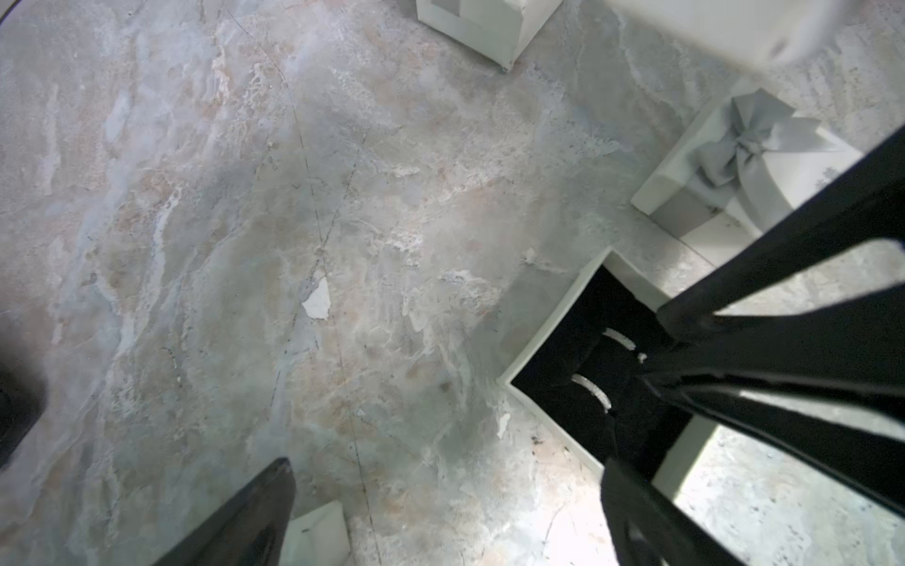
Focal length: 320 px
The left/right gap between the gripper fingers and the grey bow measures 15.6 cm right.
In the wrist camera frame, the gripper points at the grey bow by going up.
